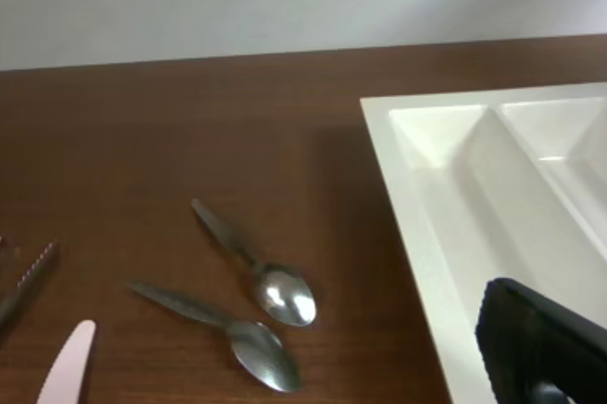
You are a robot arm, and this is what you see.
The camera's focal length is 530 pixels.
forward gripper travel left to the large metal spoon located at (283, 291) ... 15 centimetres
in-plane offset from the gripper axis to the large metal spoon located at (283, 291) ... 3 centimetres to the right; 14 centimetres down
